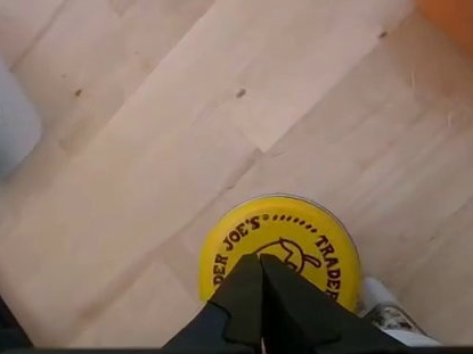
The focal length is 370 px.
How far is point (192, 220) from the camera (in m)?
0.232
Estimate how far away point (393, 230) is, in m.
0.199
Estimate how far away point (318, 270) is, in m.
0.106
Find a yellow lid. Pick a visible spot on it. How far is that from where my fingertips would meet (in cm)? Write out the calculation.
Where the fingertips would meet: at (252, 273), depth ≈ 11.0 cm
Yellow lid: at (279, 227), depth ≈ 10.8 cm
Ahead = object depth - fingertip depth = 10.8 - 11.0 = -0.2 cm
Right of the fingertips ≈ 0.8 cm
Down from the fingertips ≈ -1.4 cm
Straight-line distance = sqrt(ahead^2 + right^2 + down^2) = sqrt((-0.2)^2 + 0.8^2 + (-1.4)^2) = 1.6 cm
